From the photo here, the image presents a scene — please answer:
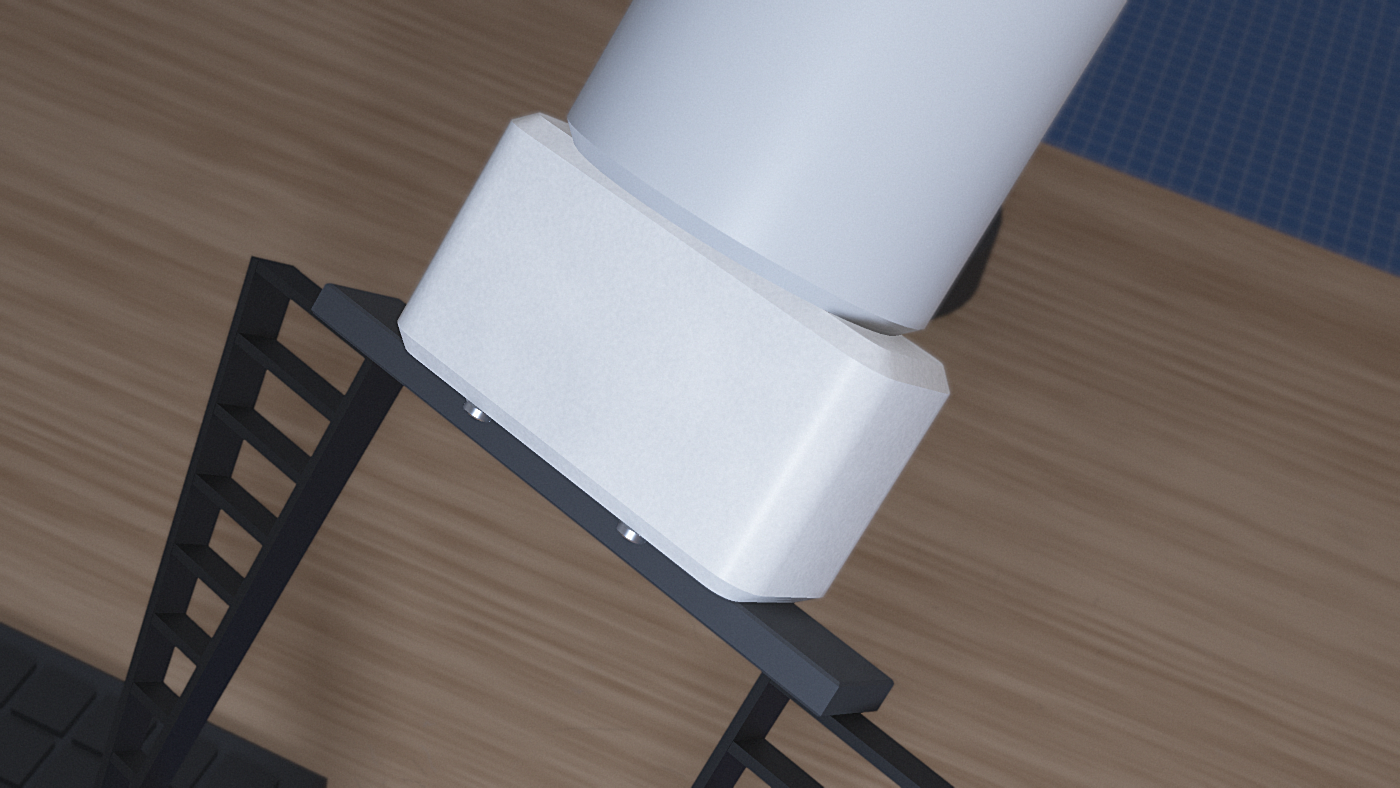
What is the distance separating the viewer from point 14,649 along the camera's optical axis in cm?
59.3

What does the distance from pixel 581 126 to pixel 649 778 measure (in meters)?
0.338

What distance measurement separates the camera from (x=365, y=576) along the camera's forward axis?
65.1 cm

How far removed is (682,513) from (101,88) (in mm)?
535

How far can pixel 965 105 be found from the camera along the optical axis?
30.0 centimetres

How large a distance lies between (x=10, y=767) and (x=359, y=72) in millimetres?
340

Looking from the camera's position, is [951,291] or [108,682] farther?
[951,291]

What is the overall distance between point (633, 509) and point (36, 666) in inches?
12.91

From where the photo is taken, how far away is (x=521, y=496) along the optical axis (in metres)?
0.684

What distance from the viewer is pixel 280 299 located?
37.7 cm

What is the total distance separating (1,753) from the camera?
567 millimetres

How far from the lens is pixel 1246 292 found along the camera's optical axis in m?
0.821

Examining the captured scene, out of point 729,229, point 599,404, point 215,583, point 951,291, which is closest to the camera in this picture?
point 729,229

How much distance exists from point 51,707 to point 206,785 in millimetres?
48

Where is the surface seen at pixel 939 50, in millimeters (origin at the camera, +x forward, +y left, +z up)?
(296, -33, 47)

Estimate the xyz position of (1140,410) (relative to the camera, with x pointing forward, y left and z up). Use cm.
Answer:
(76.4, -15.6, -0.6)

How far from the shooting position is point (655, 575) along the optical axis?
12.66 inches

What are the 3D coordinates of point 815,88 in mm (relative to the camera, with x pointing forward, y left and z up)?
(296, -16, 42)

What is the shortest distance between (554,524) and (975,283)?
19.3 cm

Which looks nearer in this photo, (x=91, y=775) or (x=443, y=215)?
(x=91, y=775)

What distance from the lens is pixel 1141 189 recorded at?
2.803 ft

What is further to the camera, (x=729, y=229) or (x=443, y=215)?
(x=443, y=215)

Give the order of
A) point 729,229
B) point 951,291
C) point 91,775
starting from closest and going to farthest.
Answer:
point 729,229, point 91,775, point 951,291
